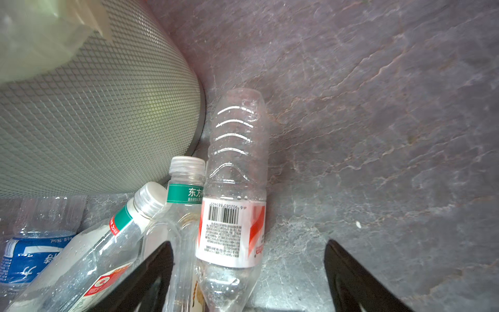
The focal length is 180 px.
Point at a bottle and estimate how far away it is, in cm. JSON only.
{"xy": [229, 246], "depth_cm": 15.0}
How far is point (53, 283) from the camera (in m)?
0.187
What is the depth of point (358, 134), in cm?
19.5
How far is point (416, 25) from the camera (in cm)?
20.4
